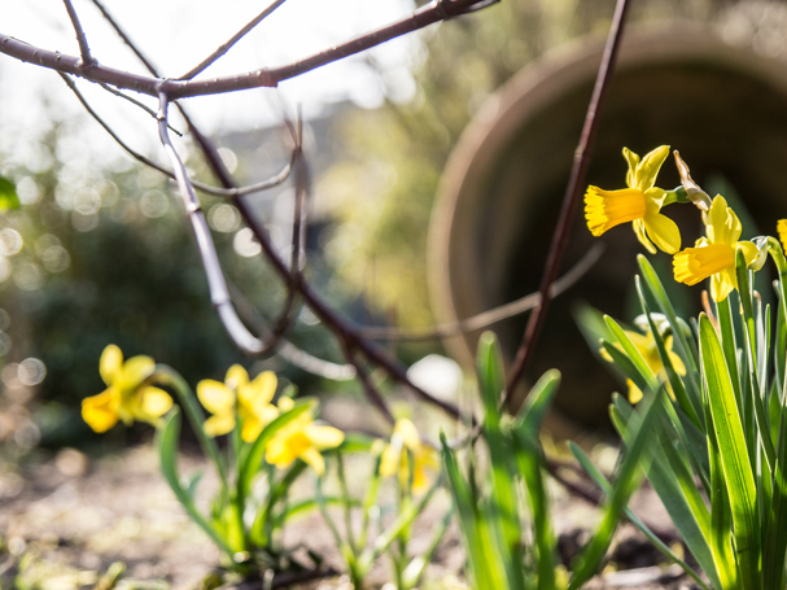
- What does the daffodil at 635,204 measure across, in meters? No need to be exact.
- 0.04 m
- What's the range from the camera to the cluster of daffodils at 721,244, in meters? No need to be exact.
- 0.34 m
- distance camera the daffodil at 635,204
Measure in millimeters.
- 342 mm
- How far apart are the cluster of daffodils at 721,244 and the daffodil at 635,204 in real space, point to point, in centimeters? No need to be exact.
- 3 cm
